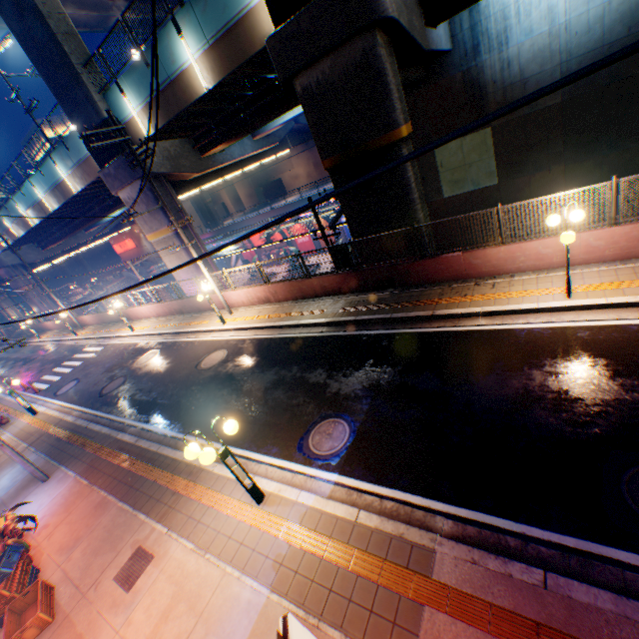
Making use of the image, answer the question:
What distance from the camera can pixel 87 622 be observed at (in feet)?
19.8

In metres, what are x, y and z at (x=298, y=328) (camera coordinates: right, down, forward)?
(-0.89, 0.39, 13.24)

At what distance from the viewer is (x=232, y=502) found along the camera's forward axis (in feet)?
23.0

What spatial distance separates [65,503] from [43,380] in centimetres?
1664

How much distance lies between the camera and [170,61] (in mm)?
13602

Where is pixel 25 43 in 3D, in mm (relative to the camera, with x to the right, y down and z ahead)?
(-14495, -13609, 15750)

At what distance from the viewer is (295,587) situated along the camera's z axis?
17.0 ft

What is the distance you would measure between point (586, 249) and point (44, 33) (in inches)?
944

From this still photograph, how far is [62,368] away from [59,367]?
2.66 feet

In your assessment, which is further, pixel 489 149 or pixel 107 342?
pixel 107 342

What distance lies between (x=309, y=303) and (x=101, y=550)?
34.3ft

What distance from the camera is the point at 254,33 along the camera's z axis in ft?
38.0

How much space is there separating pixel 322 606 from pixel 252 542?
1847mm

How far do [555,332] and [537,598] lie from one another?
18.9ft

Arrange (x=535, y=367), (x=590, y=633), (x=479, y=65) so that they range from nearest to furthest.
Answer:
(x=590, y=633), (x=535, y=367), (x=479, y=65)

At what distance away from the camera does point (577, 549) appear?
4406mm

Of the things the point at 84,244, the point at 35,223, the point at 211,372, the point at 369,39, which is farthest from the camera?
the point at 84,244

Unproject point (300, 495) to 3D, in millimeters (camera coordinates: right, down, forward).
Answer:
(-397, 3596, 6520)

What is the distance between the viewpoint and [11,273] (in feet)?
120

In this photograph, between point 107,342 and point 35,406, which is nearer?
point 35,406

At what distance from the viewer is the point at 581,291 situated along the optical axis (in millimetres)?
8312

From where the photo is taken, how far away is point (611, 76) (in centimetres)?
1415
